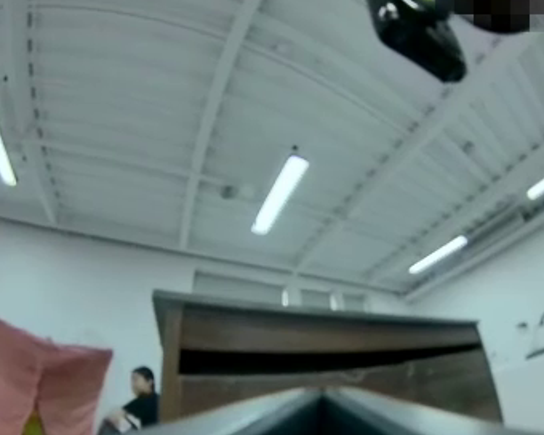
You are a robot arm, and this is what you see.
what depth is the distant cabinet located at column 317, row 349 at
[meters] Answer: 0.30
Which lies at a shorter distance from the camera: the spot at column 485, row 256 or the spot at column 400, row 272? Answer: spot at column 485, row 256
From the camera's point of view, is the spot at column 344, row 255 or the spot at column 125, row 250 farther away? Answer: spot at column 344, row 255
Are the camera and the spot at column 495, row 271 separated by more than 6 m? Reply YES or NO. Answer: NO
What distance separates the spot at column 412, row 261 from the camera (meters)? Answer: 3.92
